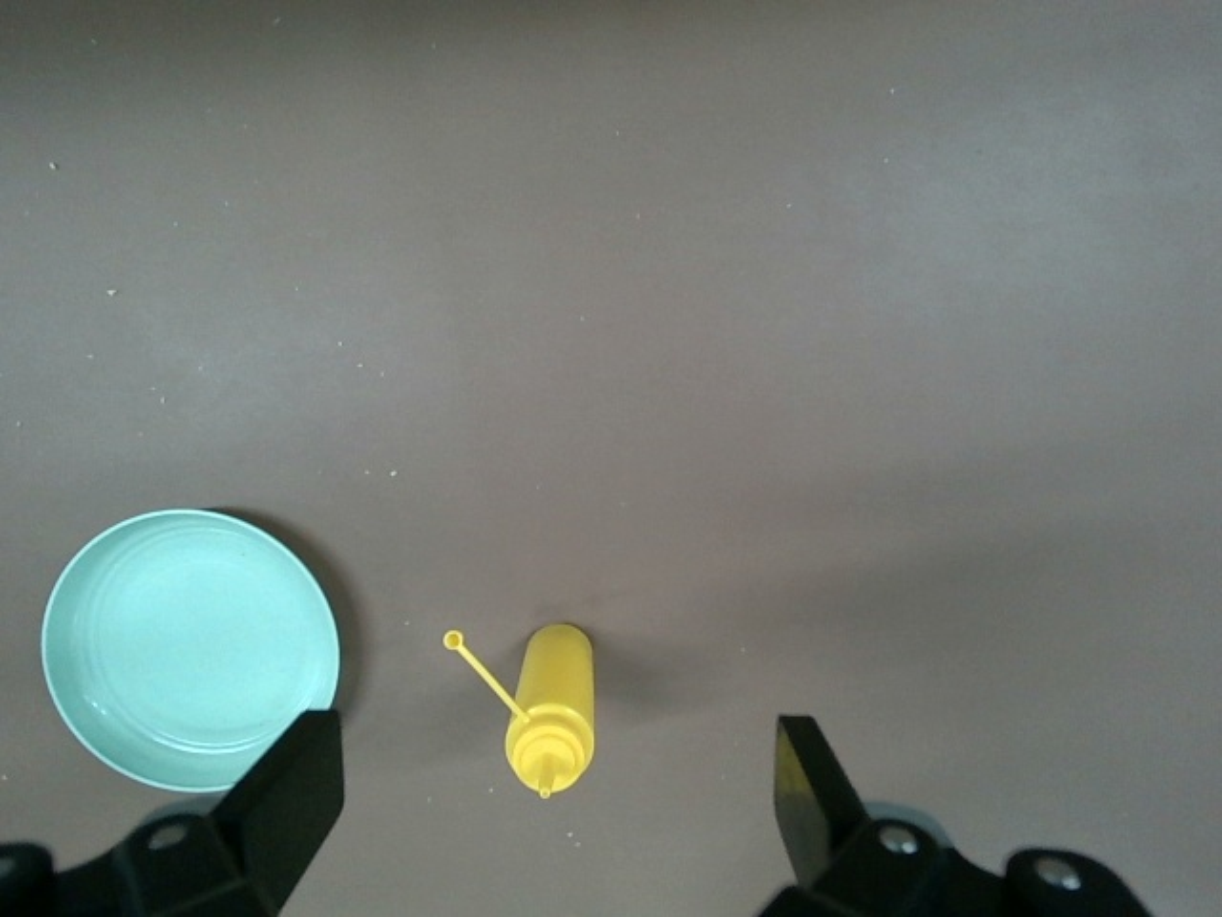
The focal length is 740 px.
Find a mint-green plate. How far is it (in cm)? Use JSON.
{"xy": [188, 631], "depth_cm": 51.8}
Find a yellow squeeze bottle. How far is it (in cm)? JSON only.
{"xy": [548, 736], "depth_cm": 38.5}
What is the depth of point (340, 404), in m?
0.51
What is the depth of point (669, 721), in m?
0.54
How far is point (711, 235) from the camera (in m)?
0.51
